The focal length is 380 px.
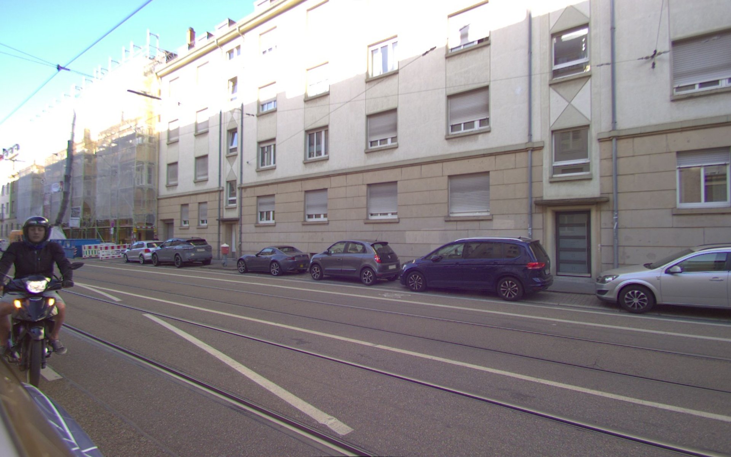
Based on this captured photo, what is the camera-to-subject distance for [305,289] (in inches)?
451

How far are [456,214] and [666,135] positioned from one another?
22.8 ft

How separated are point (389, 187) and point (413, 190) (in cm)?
143

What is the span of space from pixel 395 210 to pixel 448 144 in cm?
362

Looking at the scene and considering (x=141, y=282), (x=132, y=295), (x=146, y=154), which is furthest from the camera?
(x=146, y=154)

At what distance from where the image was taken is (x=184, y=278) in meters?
14.9

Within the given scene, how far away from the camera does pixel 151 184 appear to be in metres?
30.9

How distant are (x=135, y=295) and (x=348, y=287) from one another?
6.03m

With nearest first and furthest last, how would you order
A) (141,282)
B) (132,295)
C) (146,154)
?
1. (132,295)
2. (141,282)
3. (146,154)

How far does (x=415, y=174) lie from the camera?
16256 millimetres

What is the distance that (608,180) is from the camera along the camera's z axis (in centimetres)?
1202

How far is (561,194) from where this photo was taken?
1286cm

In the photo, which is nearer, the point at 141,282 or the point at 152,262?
the point at 141,282

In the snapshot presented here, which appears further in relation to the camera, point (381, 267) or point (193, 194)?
point (193, 194)

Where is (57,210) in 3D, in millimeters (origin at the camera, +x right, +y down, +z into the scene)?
(-32369, -1808, 40690)

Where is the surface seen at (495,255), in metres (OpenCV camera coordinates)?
(3.66, 0.74, 10.27)

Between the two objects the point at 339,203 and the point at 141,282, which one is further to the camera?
the point at 339,203

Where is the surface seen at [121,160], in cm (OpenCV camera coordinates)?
(-1932, -525, 3076)

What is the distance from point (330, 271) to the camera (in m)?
14.0

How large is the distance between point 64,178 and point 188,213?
2205 cm

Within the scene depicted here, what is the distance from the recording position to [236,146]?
24.7 meters

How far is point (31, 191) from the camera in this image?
47539 millimetres

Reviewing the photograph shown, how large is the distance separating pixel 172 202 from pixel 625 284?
29.2 meters
